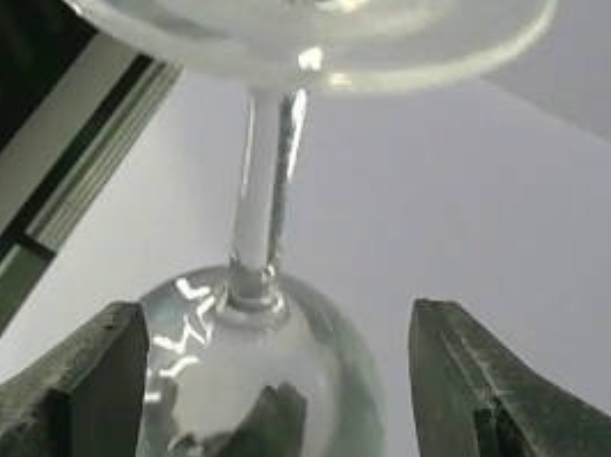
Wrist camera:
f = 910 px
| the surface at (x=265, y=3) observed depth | 4.2 in |
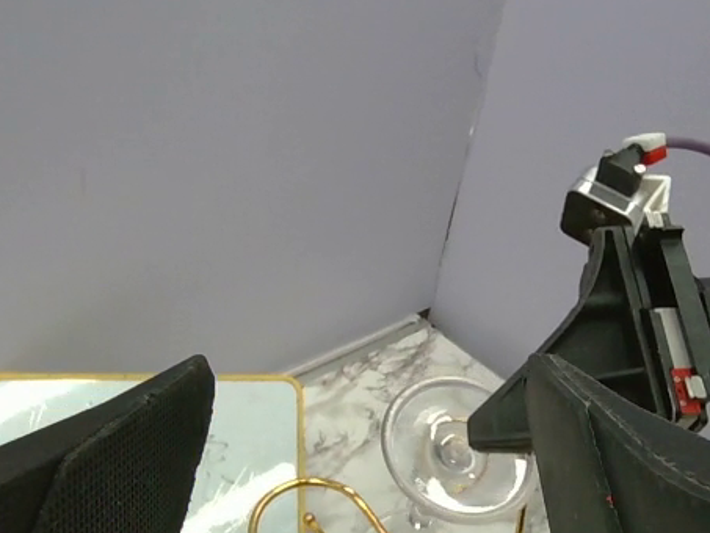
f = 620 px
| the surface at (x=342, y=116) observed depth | 28.2 in |
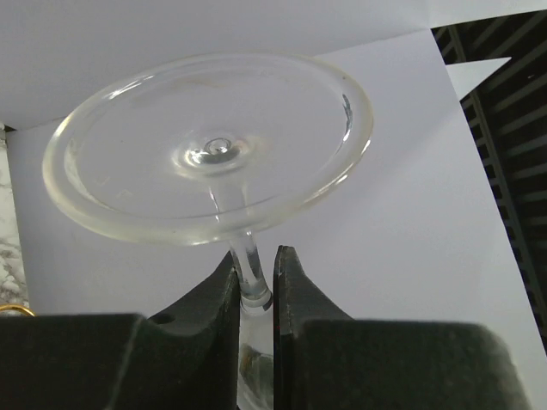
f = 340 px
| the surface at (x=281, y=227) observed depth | 26.8 in |
